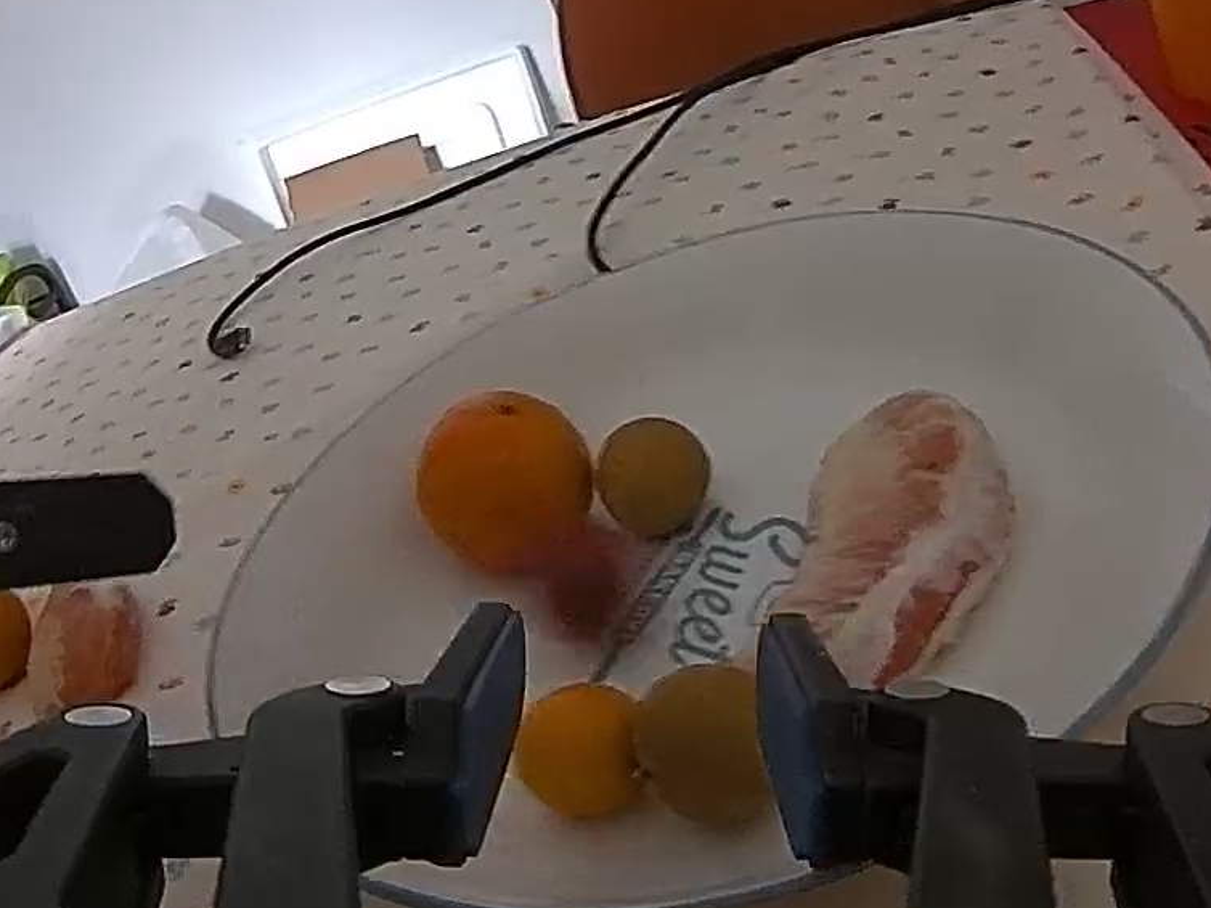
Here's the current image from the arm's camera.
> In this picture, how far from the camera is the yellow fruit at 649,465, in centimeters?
Approximately 26.2 centimeters.
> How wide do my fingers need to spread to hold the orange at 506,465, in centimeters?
Probably around 4.0 centimeters.
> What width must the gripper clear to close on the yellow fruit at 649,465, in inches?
Somewhere near 1.0 inches.
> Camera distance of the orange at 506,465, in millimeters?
Looks like 262 millimeters.
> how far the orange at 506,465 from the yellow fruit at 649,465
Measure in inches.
Just about 1.2 inches.
